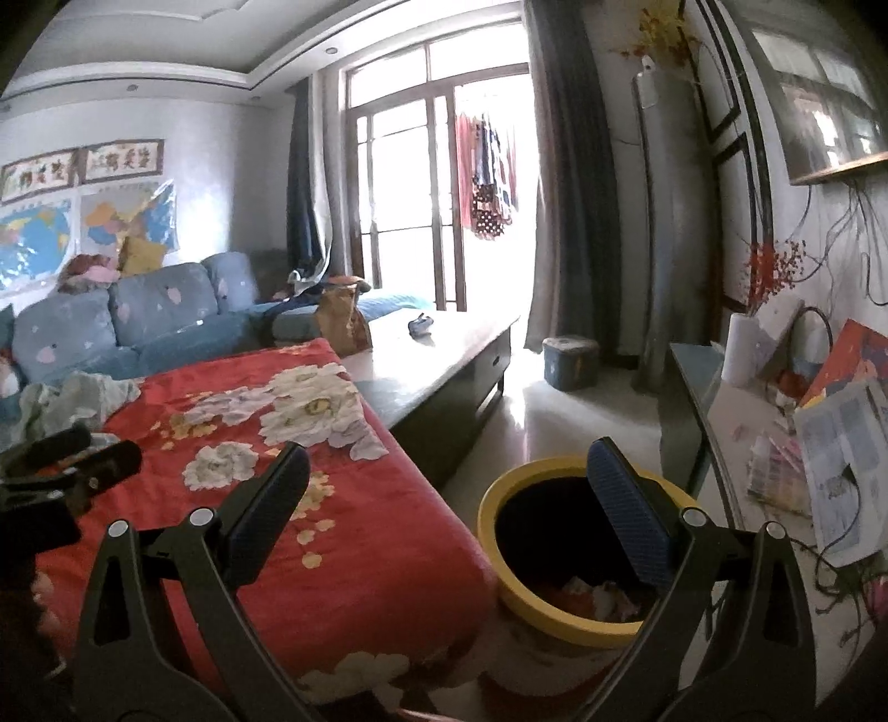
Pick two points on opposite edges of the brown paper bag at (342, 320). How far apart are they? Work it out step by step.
Actual span ≈ 16.0 cm
Edge pixels: (320, 328), (362, 314)
Span in the image = √((362 - 320)² + (328 - 314)²) = 44 px
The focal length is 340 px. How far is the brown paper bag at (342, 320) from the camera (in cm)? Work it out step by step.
Depth = focal length × actual span / span in the image = 340 × 16.0 / 44 = 123.6 cm
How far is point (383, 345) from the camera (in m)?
1.282
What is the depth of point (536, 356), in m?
2.283
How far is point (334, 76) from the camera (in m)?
2.266
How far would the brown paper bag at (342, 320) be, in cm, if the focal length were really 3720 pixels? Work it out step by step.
Depth = focal length × actual span / span in the image = 3720 × 16.0 / 44 = 1352.7 cm
